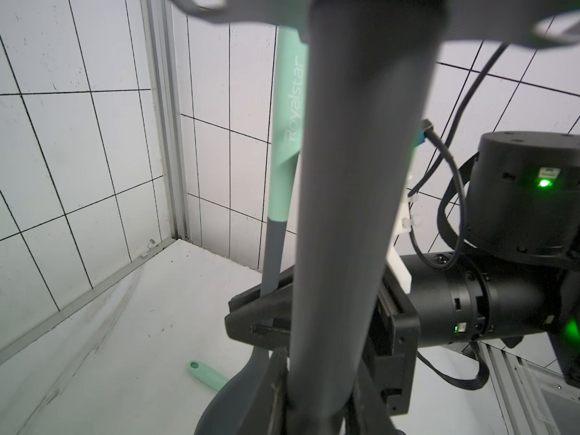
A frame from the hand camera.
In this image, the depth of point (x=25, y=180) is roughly 0.361 metres.
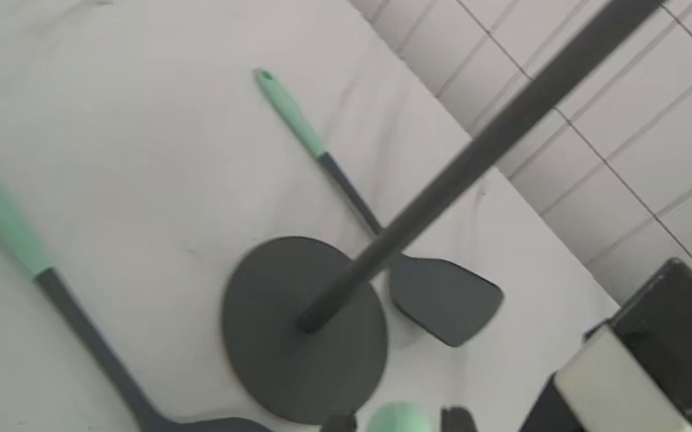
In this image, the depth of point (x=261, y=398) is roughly 0.442 metres.
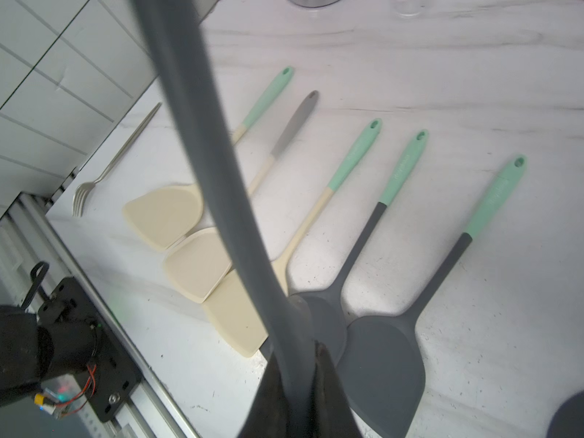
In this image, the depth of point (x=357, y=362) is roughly 0.253 metres.
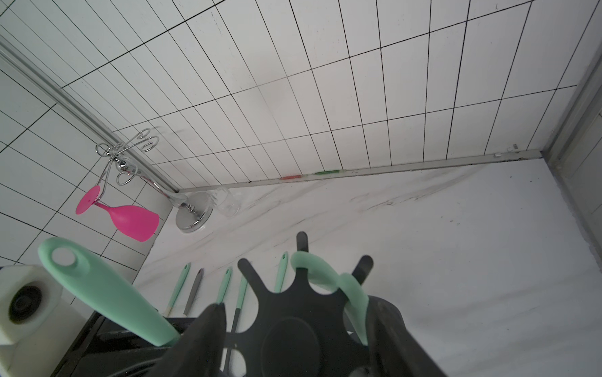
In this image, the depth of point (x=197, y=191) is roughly 0.916 metres.
